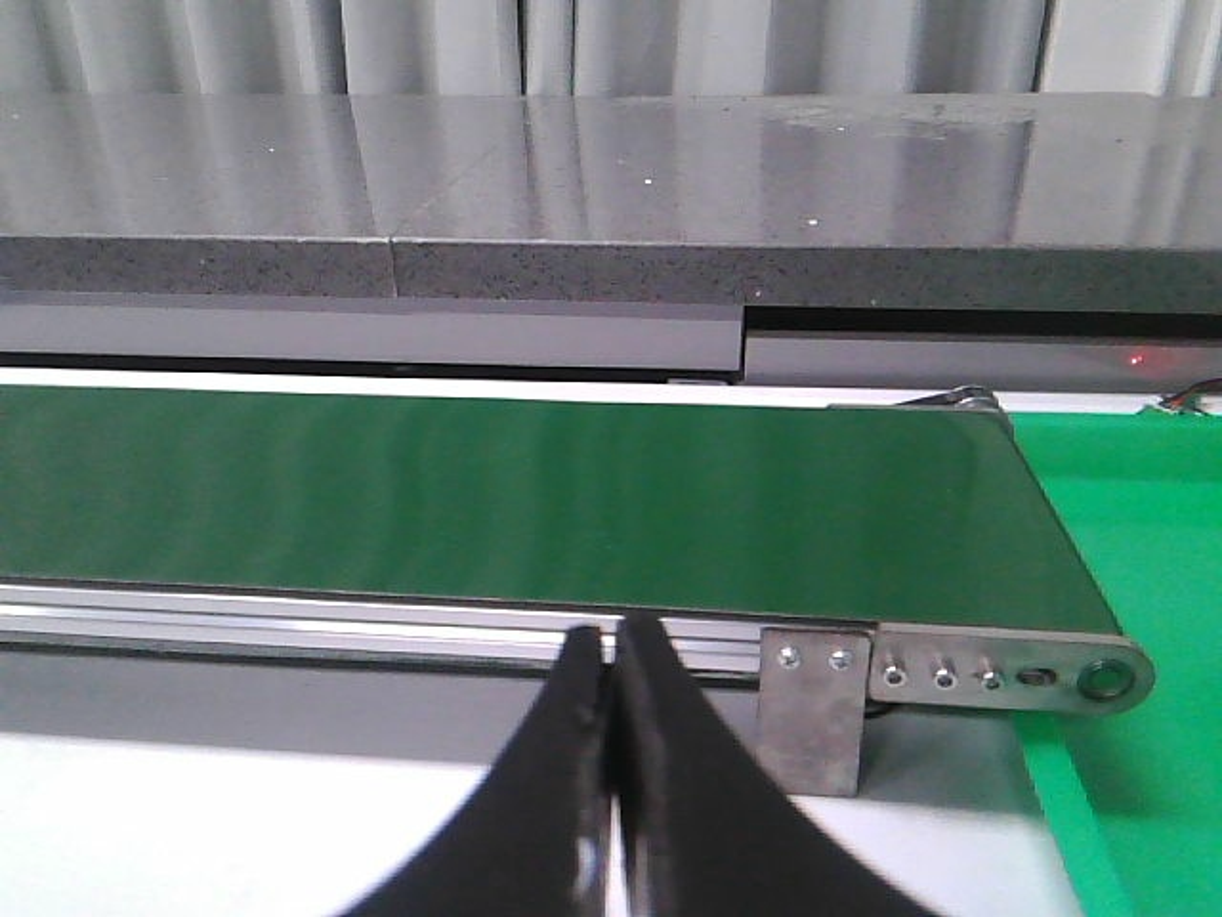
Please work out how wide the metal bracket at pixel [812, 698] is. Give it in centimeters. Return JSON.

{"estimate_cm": 3.3}

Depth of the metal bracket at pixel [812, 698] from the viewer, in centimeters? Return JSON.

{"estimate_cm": 29.2}

